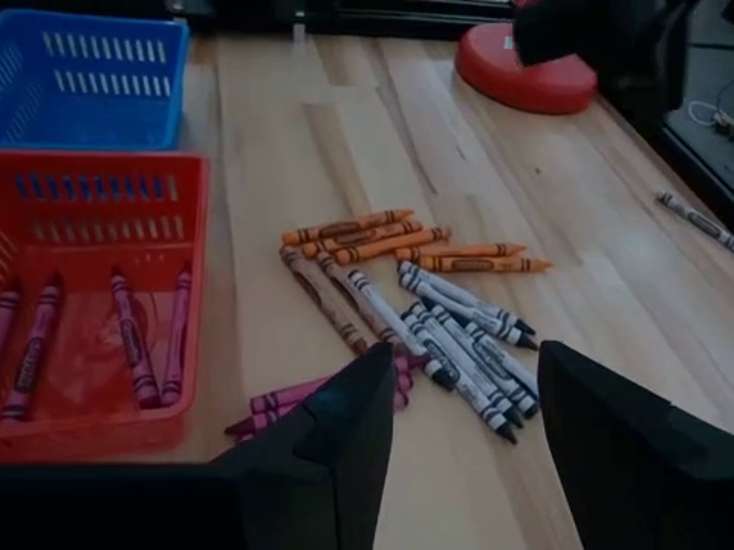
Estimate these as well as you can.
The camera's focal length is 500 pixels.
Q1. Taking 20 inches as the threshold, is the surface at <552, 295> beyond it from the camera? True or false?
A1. False

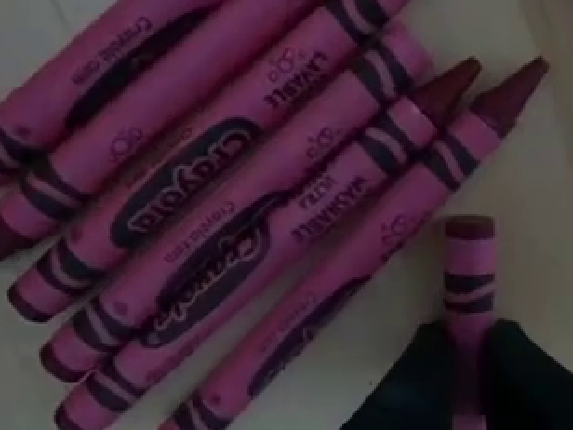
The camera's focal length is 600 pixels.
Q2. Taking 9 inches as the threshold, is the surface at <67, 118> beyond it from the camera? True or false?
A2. False

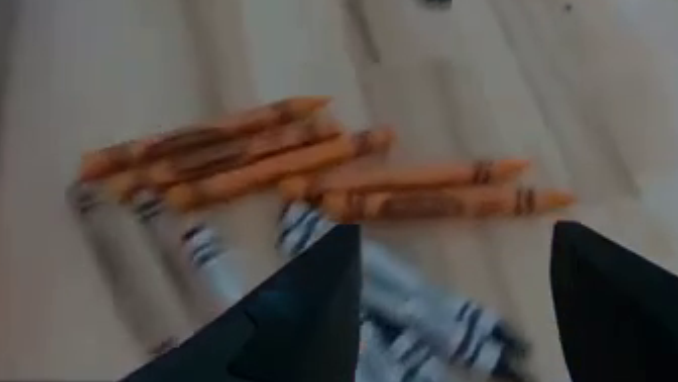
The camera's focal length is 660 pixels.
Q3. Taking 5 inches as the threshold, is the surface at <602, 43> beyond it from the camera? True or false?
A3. True

